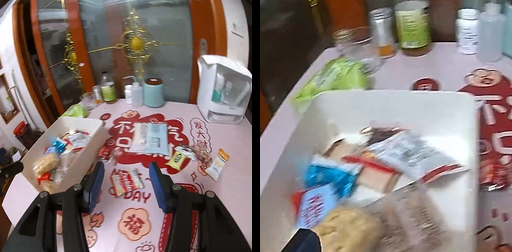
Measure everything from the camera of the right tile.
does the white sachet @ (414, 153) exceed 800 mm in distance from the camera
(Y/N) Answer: N
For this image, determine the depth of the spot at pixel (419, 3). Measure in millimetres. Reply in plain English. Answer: 588 mm, roughly.
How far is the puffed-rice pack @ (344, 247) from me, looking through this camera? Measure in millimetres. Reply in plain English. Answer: 268 mm or so.
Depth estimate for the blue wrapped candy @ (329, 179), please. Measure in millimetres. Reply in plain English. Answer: It's 395 mm away.
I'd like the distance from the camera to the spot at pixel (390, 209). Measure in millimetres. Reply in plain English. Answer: Around 323 mm.
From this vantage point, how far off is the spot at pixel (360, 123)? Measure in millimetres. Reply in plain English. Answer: I'd estimate 463 mm.
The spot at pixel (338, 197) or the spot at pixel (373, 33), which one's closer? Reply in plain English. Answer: The spot at pixel (338, 197) is closest.
